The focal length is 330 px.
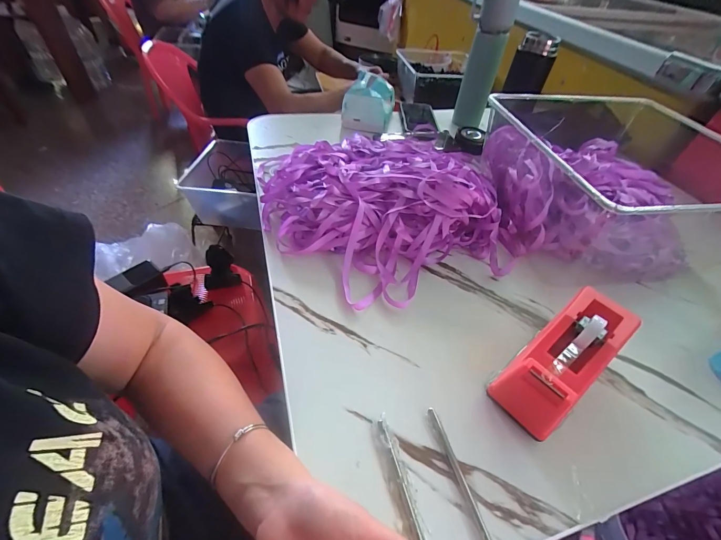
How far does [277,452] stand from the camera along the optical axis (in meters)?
0.26

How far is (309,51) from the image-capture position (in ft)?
4.01

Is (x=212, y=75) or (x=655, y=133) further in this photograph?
(x=212, y=75)

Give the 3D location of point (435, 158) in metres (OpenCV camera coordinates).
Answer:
(0.111, -0.163, 0.480)

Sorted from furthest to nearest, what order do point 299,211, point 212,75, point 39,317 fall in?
point 212,75 > point 299,211 > point 39,317

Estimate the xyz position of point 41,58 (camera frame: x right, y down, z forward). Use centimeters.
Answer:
(-189.6, -126.2, 194.7)

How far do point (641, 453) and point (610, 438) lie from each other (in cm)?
2.5

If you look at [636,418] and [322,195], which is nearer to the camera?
[636,418]

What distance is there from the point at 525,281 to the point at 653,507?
15.70 inches

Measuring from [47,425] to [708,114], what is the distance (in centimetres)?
102.3

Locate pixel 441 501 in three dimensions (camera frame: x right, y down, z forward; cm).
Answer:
(6.5, 18.5, 26.1)

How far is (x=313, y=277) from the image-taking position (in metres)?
0.41

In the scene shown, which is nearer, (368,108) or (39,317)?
(39,317)

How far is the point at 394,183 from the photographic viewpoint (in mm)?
449

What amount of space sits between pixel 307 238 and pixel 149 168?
1.75 meters

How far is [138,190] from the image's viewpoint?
61.32 inches

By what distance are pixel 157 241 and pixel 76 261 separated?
837 millimetres

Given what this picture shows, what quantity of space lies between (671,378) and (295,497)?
41.4cm

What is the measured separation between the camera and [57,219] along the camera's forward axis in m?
0.23

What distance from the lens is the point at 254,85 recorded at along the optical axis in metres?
0.97

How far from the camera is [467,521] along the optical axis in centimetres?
25.3

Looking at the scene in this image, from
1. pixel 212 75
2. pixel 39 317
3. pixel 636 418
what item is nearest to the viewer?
pixel 39 317

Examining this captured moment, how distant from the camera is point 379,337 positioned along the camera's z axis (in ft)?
1.18
